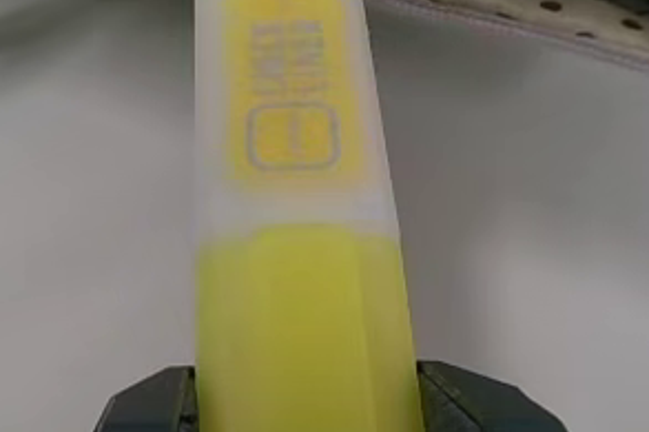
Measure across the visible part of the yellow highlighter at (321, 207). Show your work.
Actual size ≈ 2.3 cm
Edges: (199, 214), (394, 204)
Size in the image = sqrt((394 - 199)^2 + (214 - 204)^2) = 195 px
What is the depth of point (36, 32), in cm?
21.1
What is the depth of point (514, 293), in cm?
18.1
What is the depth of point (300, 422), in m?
0.089
